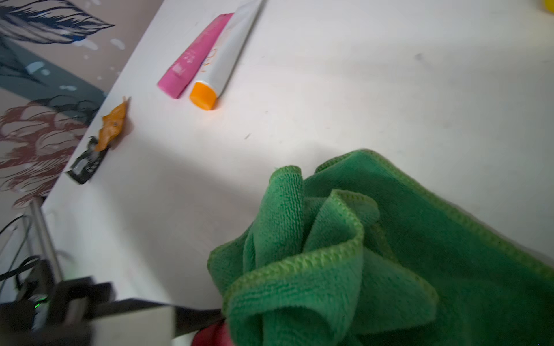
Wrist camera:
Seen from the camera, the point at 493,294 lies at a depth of 8.0 centimeters.
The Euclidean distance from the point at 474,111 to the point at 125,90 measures 51.8 centimeters.
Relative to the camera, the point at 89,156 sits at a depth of 34.9 centimeters.
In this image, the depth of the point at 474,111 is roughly 11.0 centimeters.
